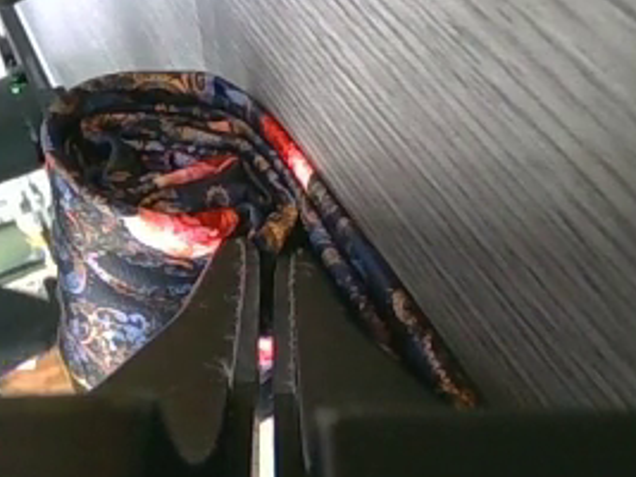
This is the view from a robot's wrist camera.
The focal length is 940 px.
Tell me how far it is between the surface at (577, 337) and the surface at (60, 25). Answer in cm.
About 34.3cm.
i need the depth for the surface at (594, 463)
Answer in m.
Looks like 0.034m.
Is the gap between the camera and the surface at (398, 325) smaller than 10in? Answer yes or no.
yes
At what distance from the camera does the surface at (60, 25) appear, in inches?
Estimated at 15.3in.
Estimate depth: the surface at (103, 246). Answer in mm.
150mm.
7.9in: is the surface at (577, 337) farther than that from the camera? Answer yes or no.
no
